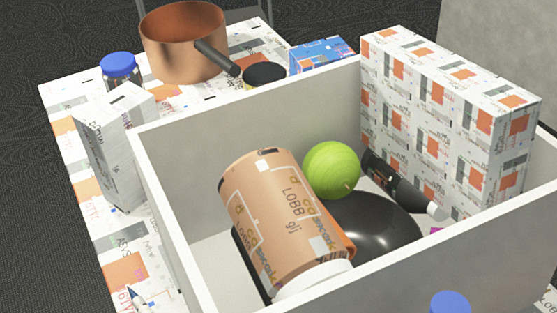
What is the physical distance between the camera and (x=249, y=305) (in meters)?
0.709

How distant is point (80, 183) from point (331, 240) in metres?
0.550

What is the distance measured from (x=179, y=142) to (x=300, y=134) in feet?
0.559

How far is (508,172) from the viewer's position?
57.8 centimetres

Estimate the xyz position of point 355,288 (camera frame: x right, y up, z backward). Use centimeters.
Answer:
(6.6, -11.3, -47.9)

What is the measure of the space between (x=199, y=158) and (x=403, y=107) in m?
0.259

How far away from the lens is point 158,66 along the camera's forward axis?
1.082 metres

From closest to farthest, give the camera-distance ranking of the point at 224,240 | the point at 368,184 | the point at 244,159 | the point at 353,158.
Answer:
the point at 244,159 → the point at 353,158 → the point at 224,240 → the point at 368,184

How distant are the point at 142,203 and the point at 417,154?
1.404 ft

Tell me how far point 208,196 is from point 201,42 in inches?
14.85

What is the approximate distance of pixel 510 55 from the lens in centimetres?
203.3

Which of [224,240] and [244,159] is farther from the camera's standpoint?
[224,240]

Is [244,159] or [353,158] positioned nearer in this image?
[244,159]

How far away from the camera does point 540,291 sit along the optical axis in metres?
0.676

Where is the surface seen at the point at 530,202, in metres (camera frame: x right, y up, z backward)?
(0.235, -0.043, -0.524)

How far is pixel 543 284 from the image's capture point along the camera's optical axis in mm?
665

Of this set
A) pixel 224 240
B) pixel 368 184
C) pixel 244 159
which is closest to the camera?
pixel 244 159

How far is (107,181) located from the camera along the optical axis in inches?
32.13

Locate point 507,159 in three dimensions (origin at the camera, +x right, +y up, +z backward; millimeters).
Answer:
(231, -3, -566)

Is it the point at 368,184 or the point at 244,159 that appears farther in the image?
the point at 368,184

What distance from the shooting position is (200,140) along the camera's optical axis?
0.685 m

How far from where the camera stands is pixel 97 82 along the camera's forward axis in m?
1.123

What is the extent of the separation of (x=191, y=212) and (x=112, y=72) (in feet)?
1.155
